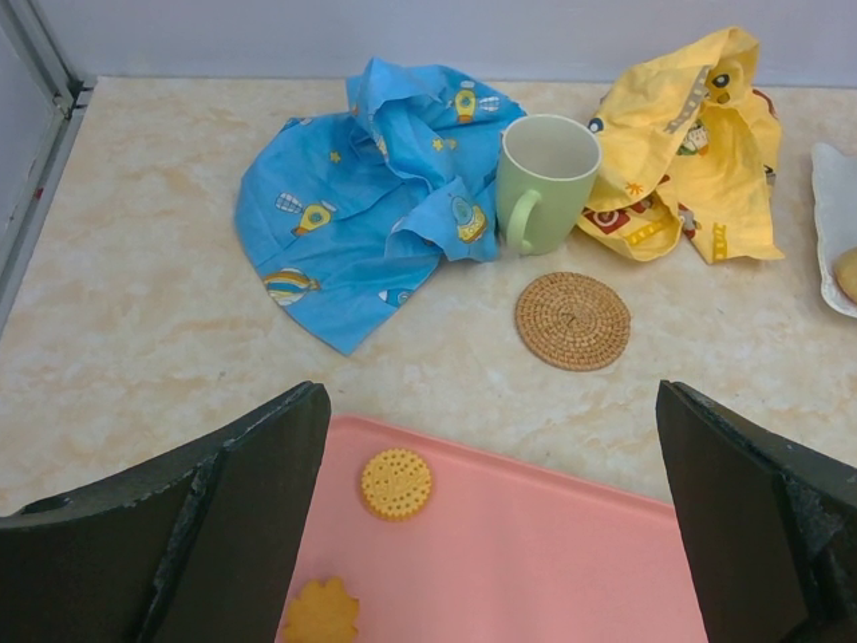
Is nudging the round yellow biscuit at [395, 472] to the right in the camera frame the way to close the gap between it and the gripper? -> yes
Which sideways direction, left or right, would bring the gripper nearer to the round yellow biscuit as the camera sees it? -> left
